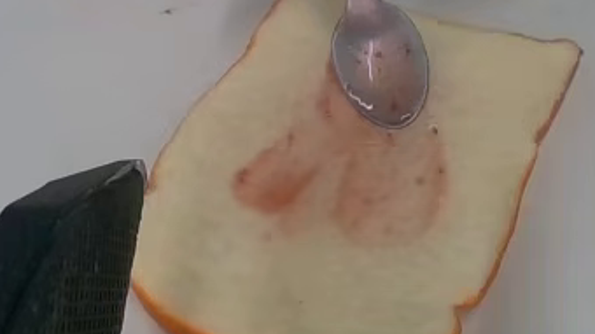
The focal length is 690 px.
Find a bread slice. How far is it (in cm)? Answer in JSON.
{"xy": [289, 257], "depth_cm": 19.0}
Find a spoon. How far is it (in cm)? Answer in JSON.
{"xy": [368, 37], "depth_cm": 23.3}
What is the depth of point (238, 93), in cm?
22.6
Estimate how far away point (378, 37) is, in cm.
23.2
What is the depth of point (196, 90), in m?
0.25
